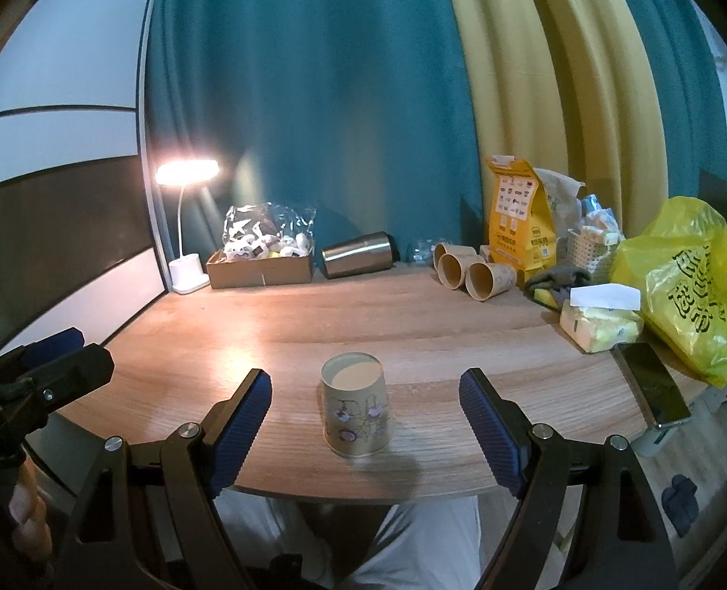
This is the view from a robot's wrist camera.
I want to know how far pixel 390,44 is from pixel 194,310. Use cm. around 74.5 cm
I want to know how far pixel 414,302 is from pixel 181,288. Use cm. around 55.8 cm
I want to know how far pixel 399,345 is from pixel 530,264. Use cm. around 31.6 cm
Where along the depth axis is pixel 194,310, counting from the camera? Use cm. around 54.2 cm
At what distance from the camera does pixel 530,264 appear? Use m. around 0.497 m
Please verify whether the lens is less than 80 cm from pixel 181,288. yes
